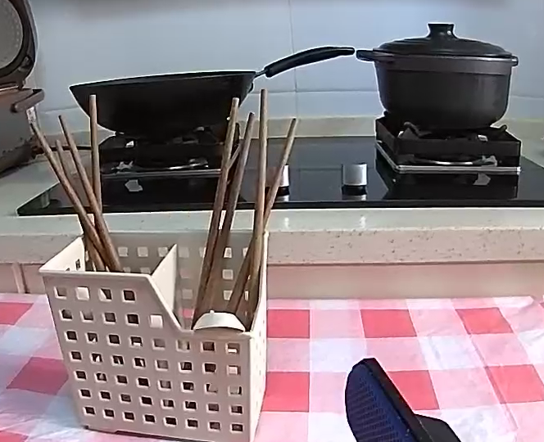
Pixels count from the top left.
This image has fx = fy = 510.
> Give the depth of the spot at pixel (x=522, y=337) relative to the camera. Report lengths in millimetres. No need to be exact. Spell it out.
four hundred eighty-two millimetres
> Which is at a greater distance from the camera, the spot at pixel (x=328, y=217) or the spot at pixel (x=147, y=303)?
the spot at pixel (x=328, y=217)
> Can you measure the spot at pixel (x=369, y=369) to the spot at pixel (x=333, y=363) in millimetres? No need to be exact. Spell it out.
three hundred sixty-one millimetres
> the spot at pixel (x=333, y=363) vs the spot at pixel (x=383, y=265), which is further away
the spot at pixel (x=383, y=265)
